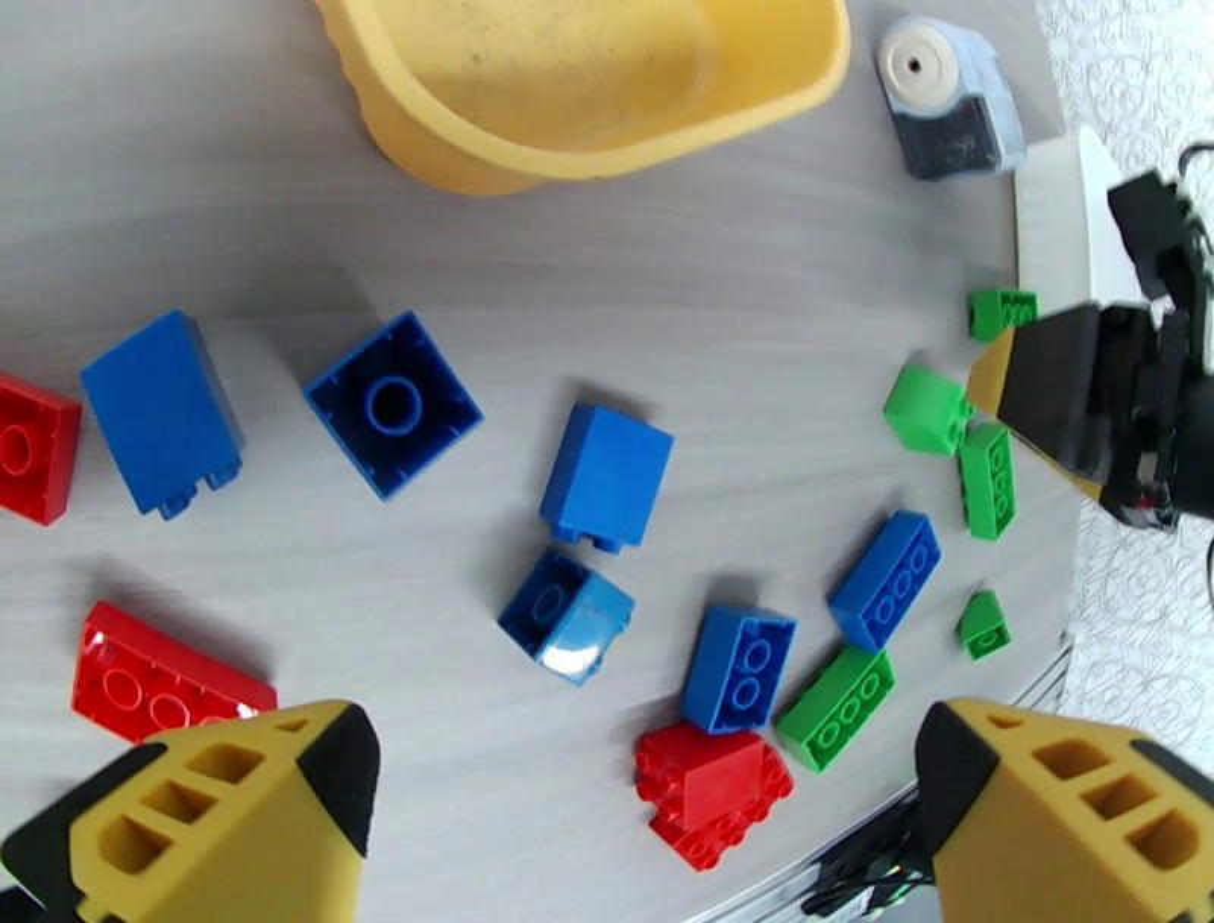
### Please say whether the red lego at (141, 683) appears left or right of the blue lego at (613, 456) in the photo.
Left

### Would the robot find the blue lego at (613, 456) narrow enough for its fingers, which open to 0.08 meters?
Yes

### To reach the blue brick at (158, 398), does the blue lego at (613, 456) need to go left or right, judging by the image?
Left

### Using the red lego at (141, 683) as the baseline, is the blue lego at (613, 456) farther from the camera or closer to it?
Farther

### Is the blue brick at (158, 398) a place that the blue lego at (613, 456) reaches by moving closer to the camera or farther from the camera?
Closer

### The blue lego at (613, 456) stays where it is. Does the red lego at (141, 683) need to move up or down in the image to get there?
Up

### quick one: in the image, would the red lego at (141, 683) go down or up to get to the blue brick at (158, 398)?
Up

